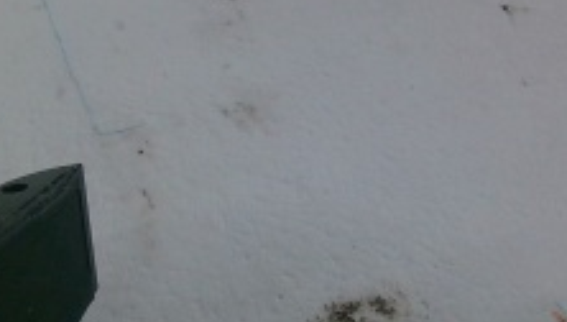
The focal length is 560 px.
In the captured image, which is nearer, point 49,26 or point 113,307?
point 113,307

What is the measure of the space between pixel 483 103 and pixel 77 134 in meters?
0.13

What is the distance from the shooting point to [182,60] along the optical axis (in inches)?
7.13

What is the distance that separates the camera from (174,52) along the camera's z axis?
0.600 ft

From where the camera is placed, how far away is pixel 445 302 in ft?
0.47

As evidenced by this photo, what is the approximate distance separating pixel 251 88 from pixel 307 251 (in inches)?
2.35

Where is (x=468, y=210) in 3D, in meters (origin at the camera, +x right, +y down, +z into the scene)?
(0.055, 0.015, 0.162)

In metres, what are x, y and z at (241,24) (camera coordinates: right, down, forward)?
(-0.015, -0.048, 0.196)

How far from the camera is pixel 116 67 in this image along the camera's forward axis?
0.17m

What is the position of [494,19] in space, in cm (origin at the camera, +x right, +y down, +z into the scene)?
(8.6, -5.8, 22.2)

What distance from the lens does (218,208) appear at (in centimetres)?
15.0

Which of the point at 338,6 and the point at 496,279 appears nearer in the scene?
the point at 496,279

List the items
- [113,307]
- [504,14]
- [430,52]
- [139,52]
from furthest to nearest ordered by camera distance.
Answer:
[504,14] > [430,52] > [139,52] > [113,307]

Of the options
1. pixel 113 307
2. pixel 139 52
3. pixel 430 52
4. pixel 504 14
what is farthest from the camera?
pixel 504 14

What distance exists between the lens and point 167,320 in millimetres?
130

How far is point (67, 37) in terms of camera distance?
180 millimetres

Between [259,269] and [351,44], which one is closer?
[259,269]

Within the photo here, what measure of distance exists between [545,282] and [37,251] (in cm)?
13.3

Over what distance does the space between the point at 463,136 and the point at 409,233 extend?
45 mm

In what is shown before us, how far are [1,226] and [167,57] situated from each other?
11.9 centimetres

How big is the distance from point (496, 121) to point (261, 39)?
3.37 inches

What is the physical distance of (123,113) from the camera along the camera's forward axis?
0.17m

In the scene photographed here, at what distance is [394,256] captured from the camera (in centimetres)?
14.9
